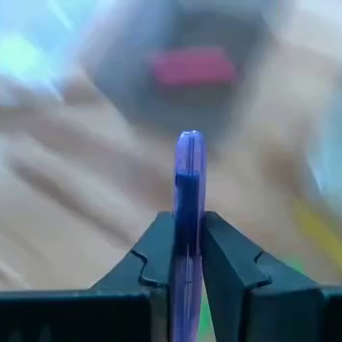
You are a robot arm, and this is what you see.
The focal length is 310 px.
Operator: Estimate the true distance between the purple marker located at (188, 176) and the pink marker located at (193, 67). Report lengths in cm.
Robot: about 28.9 cm
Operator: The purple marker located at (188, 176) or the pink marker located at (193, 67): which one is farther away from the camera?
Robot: the pink marker
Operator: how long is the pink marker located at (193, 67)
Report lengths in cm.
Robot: about 9.3 cm
